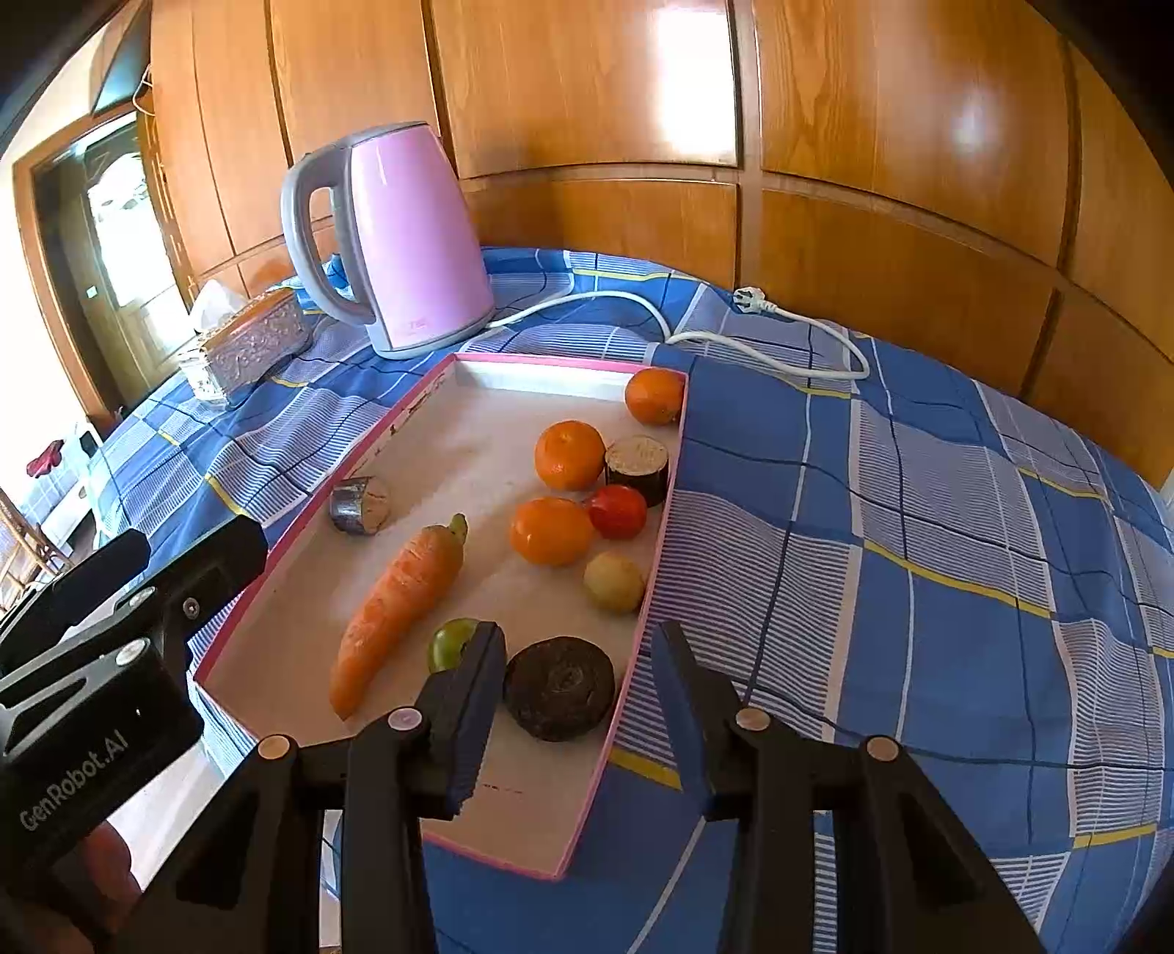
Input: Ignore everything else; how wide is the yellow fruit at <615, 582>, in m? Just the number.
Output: 0.028
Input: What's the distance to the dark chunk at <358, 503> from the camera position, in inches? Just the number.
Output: 8.9
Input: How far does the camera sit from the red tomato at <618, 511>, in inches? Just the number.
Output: 8.7
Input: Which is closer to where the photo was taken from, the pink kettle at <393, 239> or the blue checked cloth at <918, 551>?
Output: blue checked cloth
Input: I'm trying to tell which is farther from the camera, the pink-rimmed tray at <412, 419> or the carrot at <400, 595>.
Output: pink-rimmed tray
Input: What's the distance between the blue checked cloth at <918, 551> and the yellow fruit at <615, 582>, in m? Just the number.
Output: 0.188
